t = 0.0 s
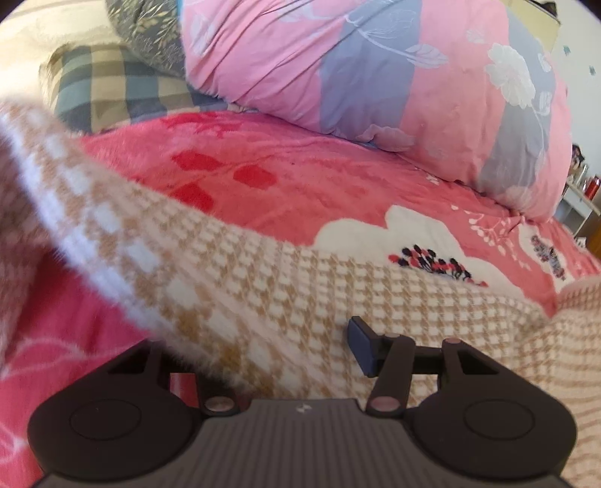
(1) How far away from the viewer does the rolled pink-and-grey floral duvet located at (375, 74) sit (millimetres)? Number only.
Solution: 312
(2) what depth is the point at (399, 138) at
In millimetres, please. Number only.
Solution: 397
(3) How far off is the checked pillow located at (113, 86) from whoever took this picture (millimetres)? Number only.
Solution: 274
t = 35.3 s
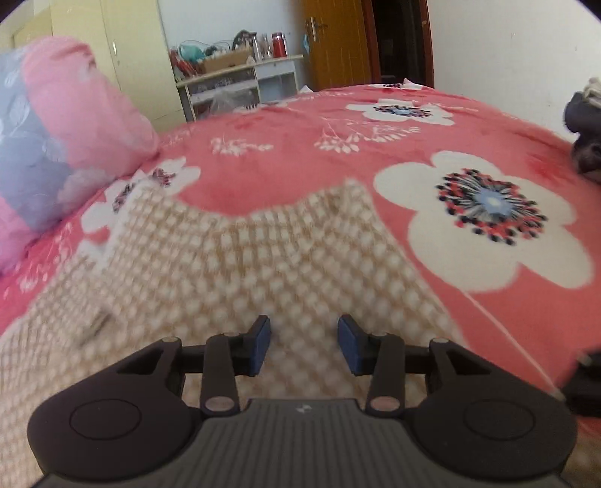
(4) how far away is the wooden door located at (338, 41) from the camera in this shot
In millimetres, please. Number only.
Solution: 1657
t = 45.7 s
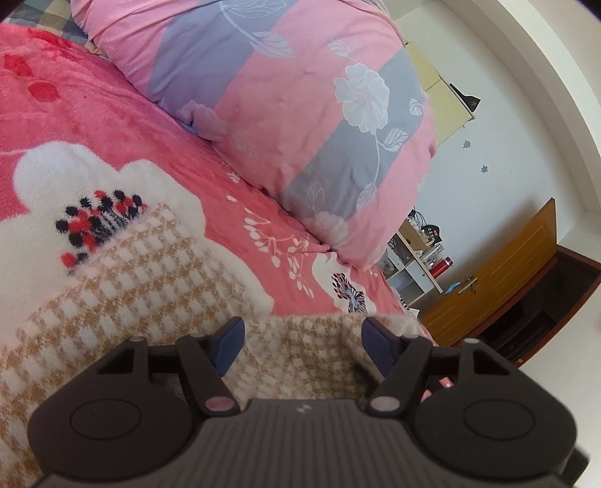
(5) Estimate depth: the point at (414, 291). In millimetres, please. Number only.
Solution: 2052
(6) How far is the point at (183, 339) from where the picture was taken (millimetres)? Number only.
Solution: 96
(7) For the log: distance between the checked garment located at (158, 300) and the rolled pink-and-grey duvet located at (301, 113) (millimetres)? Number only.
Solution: 341
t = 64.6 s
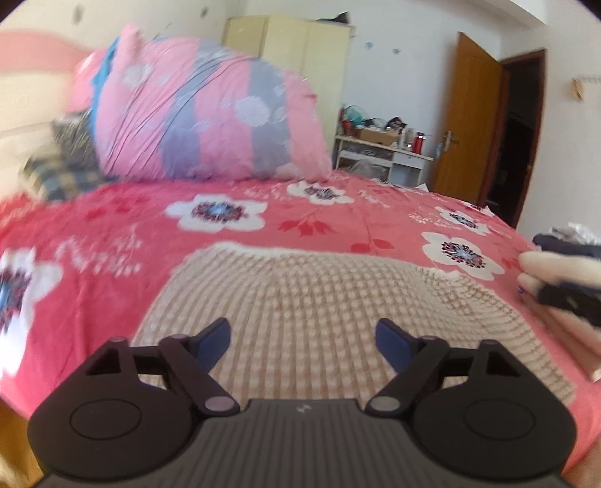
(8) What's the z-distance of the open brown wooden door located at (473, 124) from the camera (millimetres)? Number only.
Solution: 2119
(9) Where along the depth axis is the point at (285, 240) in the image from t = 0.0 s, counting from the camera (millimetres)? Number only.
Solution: 213
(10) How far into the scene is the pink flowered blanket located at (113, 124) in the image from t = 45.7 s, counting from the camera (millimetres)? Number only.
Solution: 224
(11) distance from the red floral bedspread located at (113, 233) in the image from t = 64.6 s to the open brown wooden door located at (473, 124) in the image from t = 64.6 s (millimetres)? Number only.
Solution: 2909
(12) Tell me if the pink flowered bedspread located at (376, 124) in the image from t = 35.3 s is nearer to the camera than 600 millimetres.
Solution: yes
